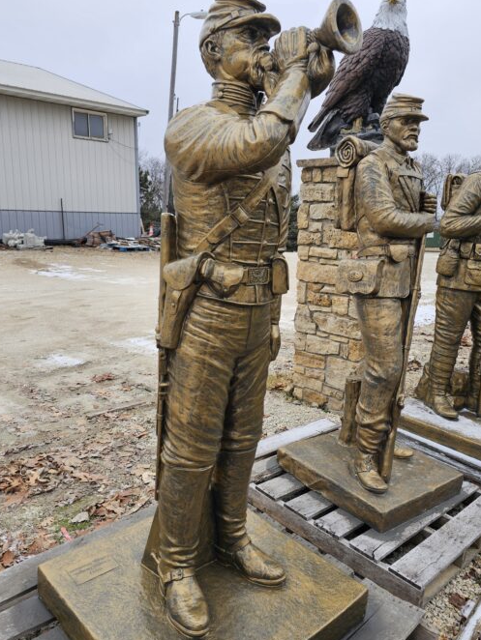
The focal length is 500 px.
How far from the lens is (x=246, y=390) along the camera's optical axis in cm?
222

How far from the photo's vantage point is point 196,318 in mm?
2031

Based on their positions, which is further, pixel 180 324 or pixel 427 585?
pixel 427 585

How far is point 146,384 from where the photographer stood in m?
6.01

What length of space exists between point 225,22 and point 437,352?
3.48 m

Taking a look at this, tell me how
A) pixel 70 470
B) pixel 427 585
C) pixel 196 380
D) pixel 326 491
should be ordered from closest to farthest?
1. pixel 196 380
2. pixel 427 585
3. pixel 326 491
4. pixel 70 470

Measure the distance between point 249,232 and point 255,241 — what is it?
0.15ft

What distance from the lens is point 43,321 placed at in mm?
8813

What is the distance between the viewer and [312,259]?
526 cm

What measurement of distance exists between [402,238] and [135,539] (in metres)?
2.36

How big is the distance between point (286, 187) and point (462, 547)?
7.78ft

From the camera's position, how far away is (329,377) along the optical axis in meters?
5.33

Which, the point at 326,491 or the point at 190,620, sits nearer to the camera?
the point at 190,620

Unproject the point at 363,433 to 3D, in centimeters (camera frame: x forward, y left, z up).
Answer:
(340, -83, -77)

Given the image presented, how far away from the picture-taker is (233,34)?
1911 mm

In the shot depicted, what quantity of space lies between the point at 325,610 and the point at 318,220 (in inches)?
146

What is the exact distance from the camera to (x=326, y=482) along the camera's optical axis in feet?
11.1

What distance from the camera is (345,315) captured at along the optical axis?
5.04m

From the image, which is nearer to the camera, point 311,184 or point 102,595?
point 102,595

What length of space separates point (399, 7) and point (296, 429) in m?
4.83

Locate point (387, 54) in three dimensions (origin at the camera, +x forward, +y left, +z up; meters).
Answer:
(5.32, -1.56, 2.81)

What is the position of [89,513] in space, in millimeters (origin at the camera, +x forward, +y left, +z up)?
(3521, 1046, -1346)

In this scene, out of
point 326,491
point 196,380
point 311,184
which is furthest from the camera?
point 311,184
